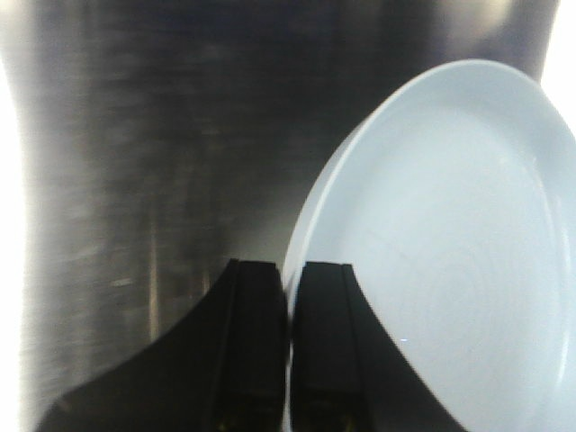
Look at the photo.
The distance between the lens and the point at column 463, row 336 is 0.166 m.
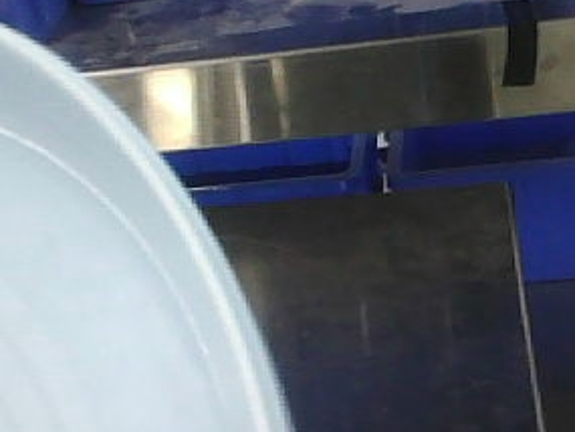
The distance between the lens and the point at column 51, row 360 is 0.154 m.
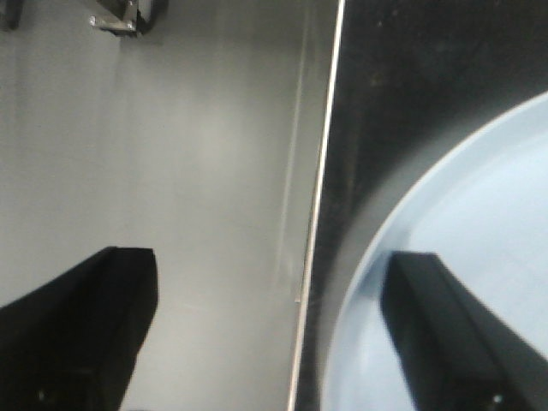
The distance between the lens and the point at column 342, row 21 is 0.149 m.
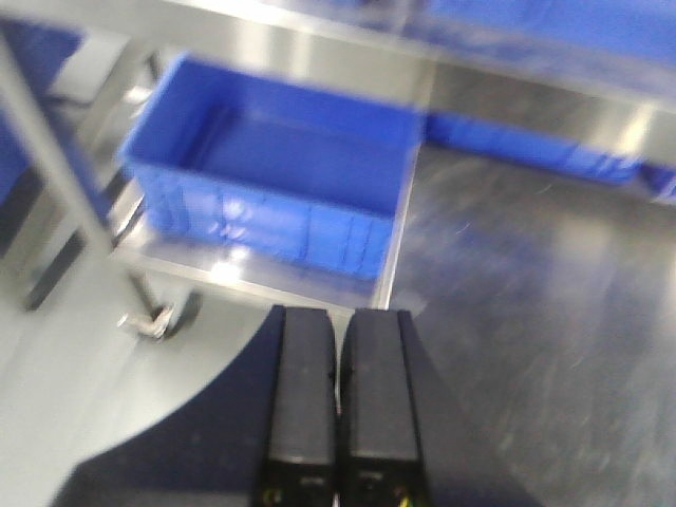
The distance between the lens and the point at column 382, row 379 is 0.093 m.
